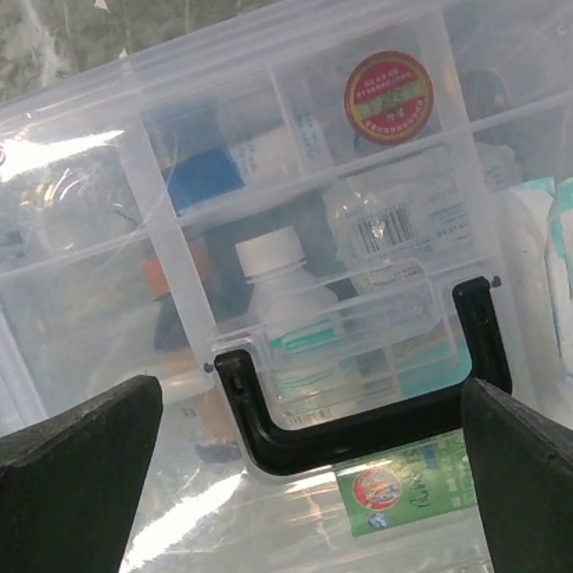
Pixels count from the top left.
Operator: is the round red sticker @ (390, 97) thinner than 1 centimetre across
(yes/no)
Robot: no
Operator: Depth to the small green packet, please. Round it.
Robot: It's about 17 centimetres away.
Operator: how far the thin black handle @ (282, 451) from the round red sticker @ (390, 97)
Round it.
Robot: Estimated: 10 centimetres.
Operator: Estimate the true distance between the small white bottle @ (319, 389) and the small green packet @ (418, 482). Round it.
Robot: My estimate is 4 centimetres.
